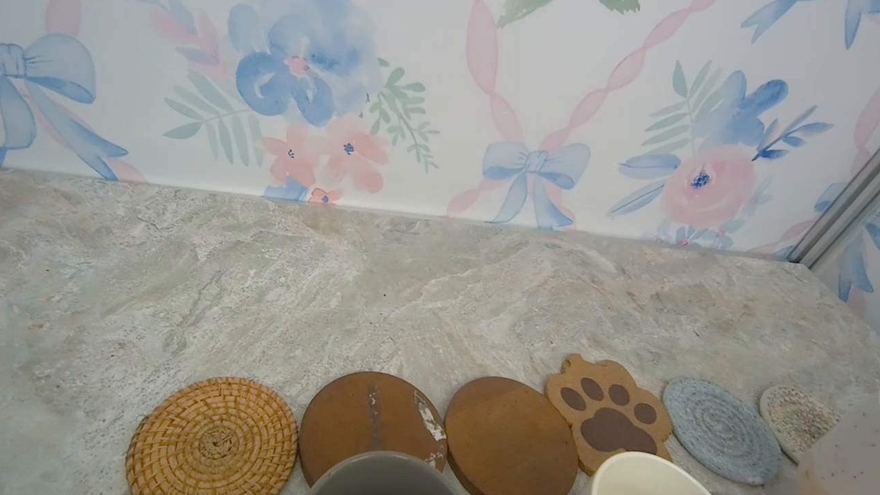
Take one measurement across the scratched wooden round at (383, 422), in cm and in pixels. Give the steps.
Actual size ≈ 10.8 cm
Edges: (300, 432), (440, 416)
Size in pixels = sqrt((440 - 300)^2 + (432 - 416)^2) = 141 px
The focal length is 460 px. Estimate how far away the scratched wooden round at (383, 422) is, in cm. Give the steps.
Distance from the camera = focal length * actual size / size in pixels = 460 * 10.8 / 141 = 35.2 cm
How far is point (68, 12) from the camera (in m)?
0.432
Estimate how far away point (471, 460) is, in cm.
34.7
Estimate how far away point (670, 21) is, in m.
0.515
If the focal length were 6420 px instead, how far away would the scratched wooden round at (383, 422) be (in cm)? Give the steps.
Distance from the camera = focal length * actual size / size in pixels = 6420 * 10.8 / 141 = 491.7 cm
